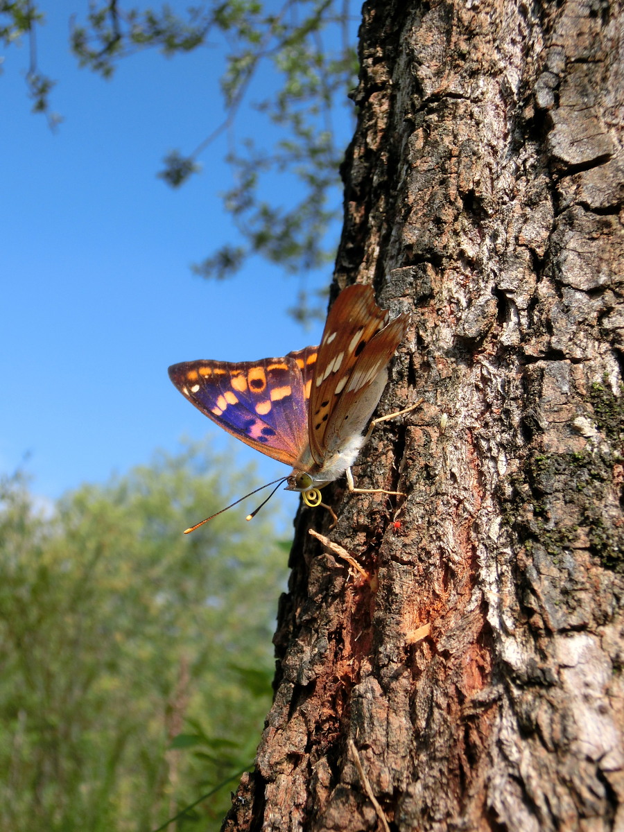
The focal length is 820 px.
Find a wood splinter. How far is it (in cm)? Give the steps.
Pixel: (338, 552)
Edges: (308, 529), (367, 575)
Span in pixels = sqrt((367 - 308)^2 + (575 - 529)^2) = 75 px
True span ≈ 1.2 cm
Distance from the camera = focal length * true span / span in pixels = 820 * 1.2 / 75 = 13.1 cm
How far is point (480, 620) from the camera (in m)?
0.110
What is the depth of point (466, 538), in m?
0.118
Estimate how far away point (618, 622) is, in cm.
10.1
